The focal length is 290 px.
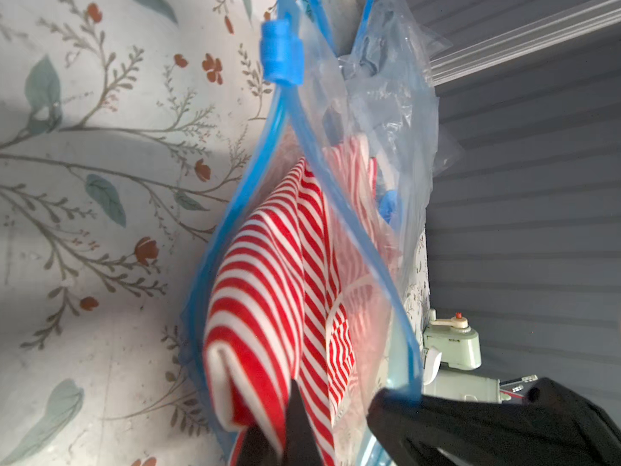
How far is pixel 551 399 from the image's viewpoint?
0.142 meters

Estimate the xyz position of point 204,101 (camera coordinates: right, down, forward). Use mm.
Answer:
(-61, -71, 158)

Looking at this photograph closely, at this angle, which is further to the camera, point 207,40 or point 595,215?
point 595,215

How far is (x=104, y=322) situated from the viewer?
107 millimetres

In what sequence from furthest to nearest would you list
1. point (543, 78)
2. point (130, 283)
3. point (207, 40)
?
point (543, 78) → point (207, 40) → point (130, 283)

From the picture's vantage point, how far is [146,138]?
5.01 inches

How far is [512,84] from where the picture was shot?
2.078ft

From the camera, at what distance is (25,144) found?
8.9cm

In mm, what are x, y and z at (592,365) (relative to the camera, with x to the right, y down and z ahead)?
(486, 216, 564)

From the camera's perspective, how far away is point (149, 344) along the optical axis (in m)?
0.123

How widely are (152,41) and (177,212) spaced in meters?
0.079

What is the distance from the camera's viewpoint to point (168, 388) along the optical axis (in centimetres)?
13.0

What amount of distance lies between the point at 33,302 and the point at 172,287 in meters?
0.054

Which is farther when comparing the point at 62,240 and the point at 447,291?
the point at 447,291

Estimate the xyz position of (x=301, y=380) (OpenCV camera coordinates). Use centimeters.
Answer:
(-0.4, 5.2, 10.9)

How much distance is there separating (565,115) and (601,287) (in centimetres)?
29.5

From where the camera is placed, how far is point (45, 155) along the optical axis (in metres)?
0.093

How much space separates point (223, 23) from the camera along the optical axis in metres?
0.174

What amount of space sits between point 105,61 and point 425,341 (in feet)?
2.013

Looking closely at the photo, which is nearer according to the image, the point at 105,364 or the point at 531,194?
the point at 105,364

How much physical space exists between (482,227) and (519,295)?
13.9 centimetres

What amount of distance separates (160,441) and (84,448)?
0.111 feet

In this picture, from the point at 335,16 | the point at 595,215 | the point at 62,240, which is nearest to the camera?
the point at 62,240
